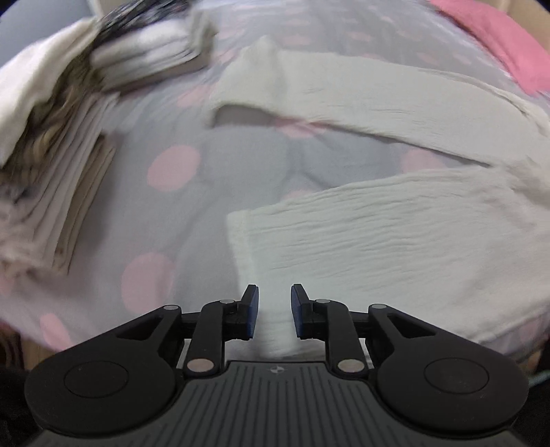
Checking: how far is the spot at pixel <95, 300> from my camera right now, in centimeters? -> 22.6 centimeters
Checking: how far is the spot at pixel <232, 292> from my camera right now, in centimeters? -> 22.9 centimeters
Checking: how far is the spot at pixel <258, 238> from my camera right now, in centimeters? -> 25.2 centimeters
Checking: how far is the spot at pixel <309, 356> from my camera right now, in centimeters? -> 20.2 centimeters
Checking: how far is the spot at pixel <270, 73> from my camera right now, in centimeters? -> 37.6 centimeters
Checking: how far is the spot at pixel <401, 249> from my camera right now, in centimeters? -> 24.2 centimeters
